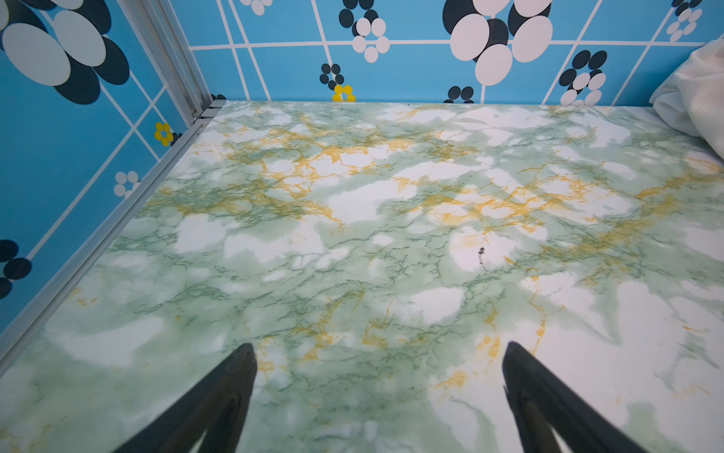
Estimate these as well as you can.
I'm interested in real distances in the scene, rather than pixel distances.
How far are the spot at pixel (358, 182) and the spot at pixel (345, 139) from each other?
Around 7.8 centimeters
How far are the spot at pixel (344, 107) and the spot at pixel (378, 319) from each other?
Around 29.8 centimeters
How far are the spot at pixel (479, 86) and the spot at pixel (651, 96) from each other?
Around 25.8 centimeters
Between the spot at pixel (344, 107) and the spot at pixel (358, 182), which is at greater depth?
The spot at pixel (344, 107)
